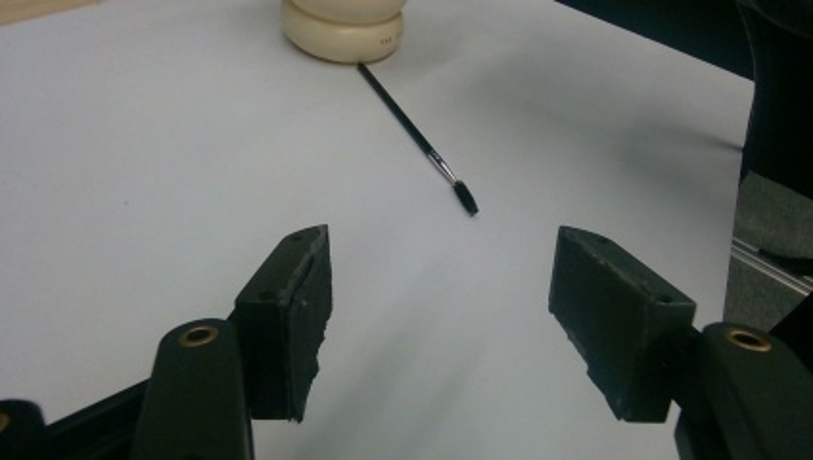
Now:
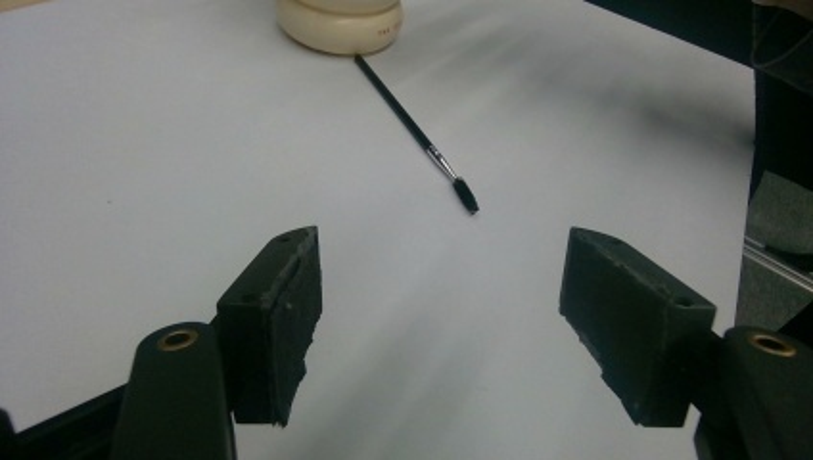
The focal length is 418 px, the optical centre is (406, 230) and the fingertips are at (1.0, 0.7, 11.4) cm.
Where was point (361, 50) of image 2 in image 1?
[364, 59]
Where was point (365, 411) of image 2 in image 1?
[368, 406]
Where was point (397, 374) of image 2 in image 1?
[401, 369]
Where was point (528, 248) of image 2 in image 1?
[524, 248]
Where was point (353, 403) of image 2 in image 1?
[359, 398]
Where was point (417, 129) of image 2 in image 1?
[419, 134]
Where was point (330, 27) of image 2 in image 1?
[334, 37]
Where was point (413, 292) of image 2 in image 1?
[415, 290]
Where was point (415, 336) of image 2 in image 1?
[415, 332]
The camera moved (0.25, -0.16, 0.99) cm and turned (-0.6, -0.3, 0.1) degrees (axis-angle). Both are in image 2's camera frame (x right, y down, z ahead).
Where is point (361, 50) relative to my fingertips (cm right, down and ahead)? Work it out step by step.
Match in image 1: (364, 59)
Lens distortion: small
Corrected for the turn = (364, 59) rotated by (0.6, 0.3, -0.1) degrees = (366, 54)
Disparity in x = 366 - 361 = 5 px, too small to triangulate
Depth by eye ≈ 32.3 cm
Right of the camera = (x - centre x) × depth / focal length = (361 - 406) × 32.3 / 418 = -3.5 cm
Down from the camera = (y - centre y) × depth / focal length = (50 - 230) × 32.3 / 418 = -13.9 cm
From the fingertips = (right, down, depth) - fingertips = (-3.5, -13.9, 32.3) - (1.0, 0.7, 11.4) = (-4.5, -14.6, 20.9) cm
Between the fingers? no
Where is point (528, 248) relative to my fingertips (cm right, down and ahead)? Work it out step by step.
Match in image 1: (524, 248)
Lens distortion: small
Corrected for the turn = (524, 248) rotated by (0.6, 0.3, -0.1) degrees = (526, 243)
Disparity in y = 243 - 248 = -5 px, too small to triangulate
Depth by eye ≈ 24.0 cm
Right of the camera = (x - centre x) × depth / focal length = (528 - 406) × 24.0 / 418 = 7.0 cm
Down from the camera = (y - centre y) × depth / focal length = (248 - 230) × 24.0 / 418 = 1.0 cm
From the fingertips = (right, down, depth) - fingertips = (7.0, 1.0, 24.0) - (1.0, 0.7, 11.4) = (6.0, 0.3, 12.6) cm
Between the fingers? no
